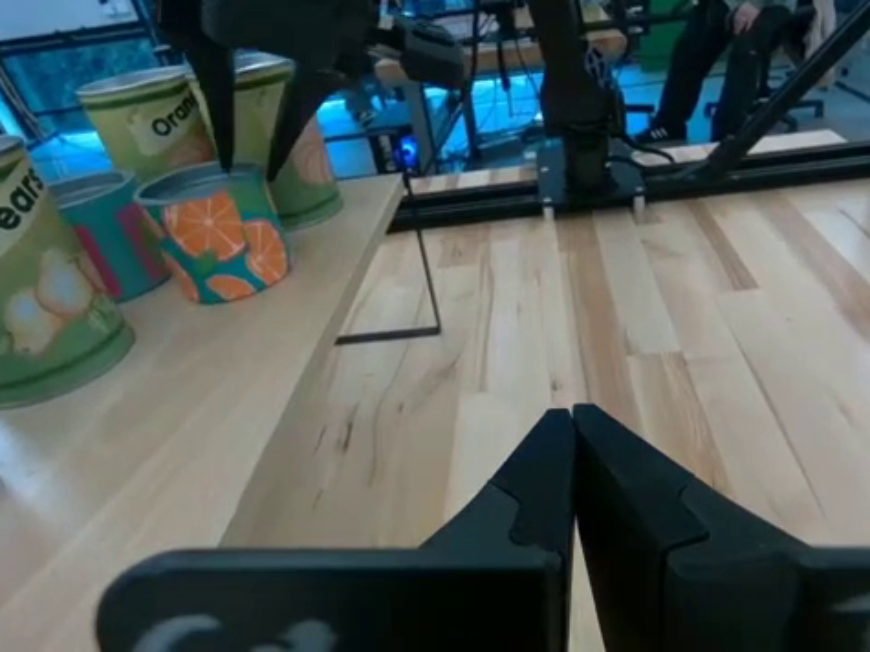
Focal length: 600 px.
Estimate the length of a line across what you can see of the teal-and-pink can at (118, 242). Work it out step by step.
True span ≈ 7.6 cm
Edge pixels: (88, 174), (141, 294)
Span in pixels = √((141 − 88)² + (294 − 174)²) = 131 px
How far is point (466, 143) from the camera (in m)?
2.954
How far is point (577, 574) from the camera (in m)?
0.321
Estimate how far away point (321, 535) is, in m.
0.364
